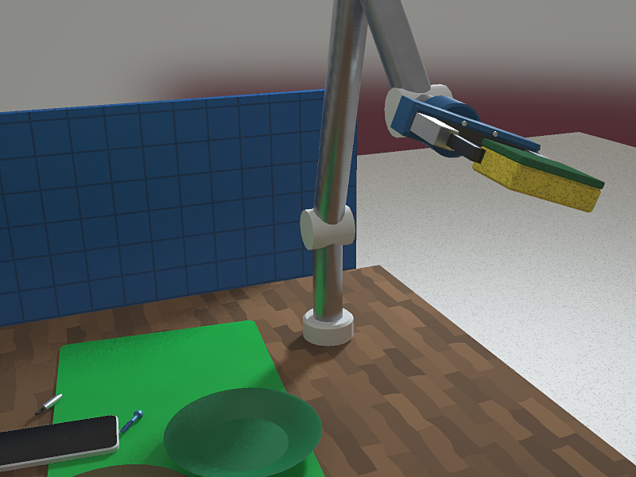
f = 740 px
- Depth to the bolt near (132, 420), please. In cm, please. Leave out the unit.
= 89.3
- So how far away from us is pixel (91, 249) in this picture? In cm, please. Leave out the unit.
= 130.7
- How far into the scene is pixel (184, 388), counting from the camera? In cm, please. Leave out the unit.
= 97.6
